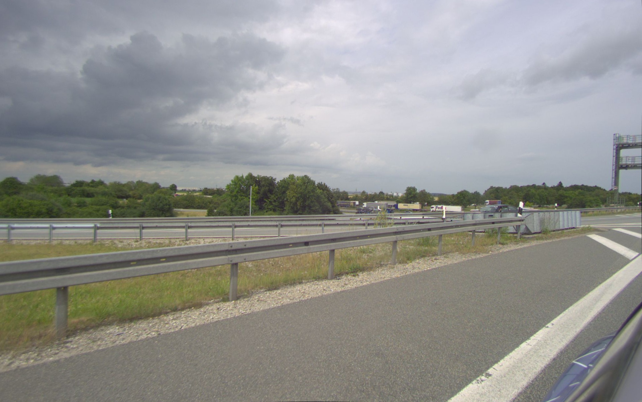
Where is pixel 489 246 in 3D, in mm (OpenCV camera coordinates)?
(5297, 1454, 10163)

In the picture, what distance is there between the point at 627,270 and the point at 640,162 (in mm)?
55949

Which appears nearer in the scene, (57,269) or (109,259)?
(57,269)

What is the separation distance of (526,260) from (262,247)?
898cm

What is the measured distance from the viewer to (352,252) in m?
9.72

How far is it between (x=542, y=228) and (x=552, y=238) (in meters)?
1.33

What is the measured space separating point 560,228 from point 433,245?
367 inches

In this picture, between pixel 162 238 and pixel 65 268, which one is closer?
pixel 65 268

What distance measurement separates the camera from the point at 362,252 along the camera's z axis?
9.64 m

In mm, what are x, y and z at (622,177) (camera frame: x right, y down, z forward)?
(44195, -2733, 48057)

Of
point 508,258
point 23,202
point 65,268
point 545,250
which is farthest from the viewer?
point 23,202

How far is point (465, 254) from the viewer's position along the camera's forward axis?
8.85m

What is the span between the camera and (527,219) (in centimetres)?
1279

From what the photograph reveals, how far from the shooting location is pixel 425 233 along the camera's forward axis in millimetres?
8060

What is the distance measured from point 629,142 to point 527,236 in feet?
166

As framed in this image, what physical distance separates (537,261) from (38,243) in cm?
1824

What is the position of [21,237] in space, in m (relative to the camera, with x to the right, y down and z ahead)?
(-14.71, 1.91, 16.57)

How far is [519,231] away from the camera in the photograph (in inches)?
517

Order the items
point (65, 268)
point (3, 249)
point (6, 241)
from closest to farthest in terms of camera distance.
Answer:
point (65, 268) < point (3, 249) < point (6, 241)

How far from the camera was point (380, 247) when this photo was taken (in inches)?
422

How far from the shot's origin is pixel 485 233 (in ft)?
48.4

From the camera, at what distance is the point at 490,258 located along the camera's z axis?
8.08 meters
